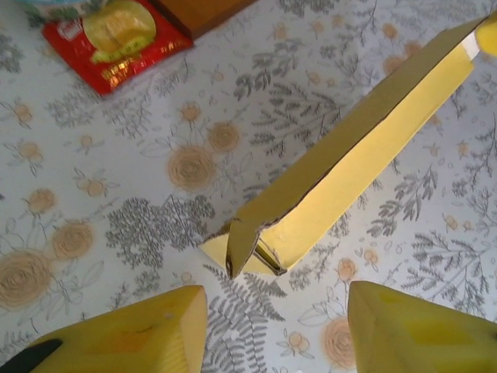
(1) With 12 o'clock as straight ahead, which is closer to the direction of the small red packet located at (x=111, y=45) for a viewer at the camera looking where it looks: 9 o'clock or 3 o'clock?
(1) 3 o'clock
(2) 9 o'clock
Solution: (2) 9 o'clock
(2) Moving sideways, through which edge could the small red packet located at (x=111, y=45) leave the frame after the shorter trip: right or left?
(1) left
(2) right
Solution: (1) left
